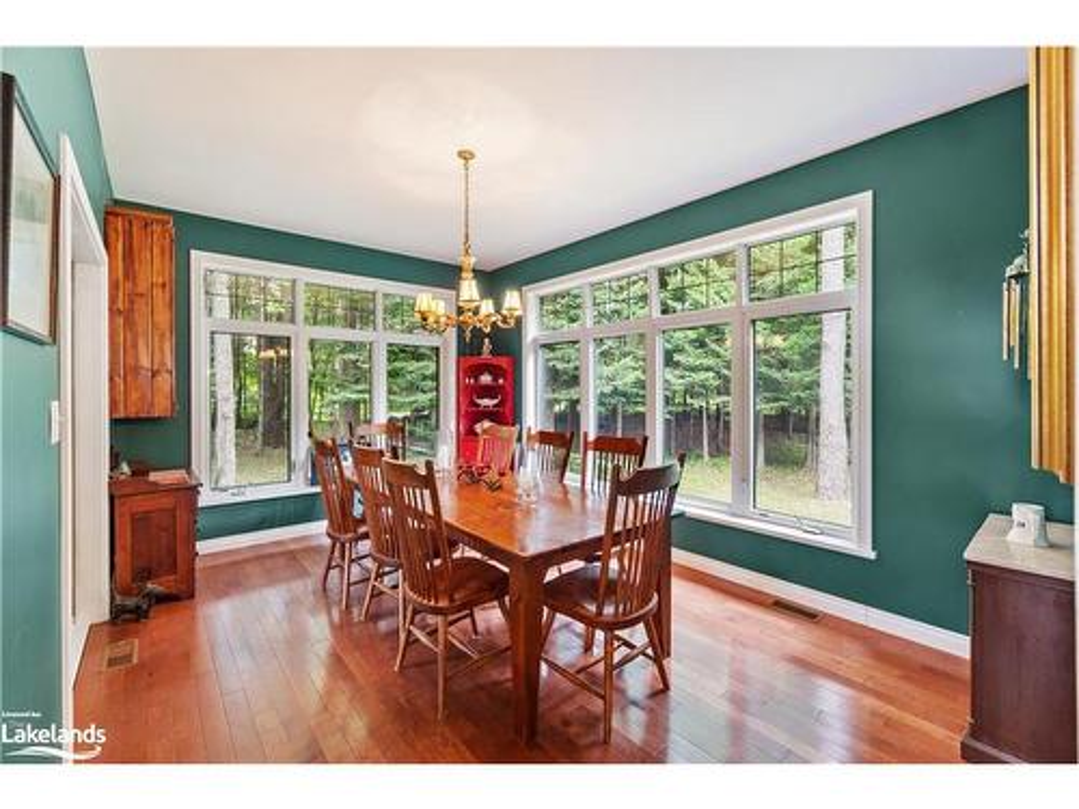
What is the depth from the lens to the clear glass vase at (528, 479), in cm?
265.9
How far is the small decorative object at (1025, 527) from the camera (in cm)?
193.1
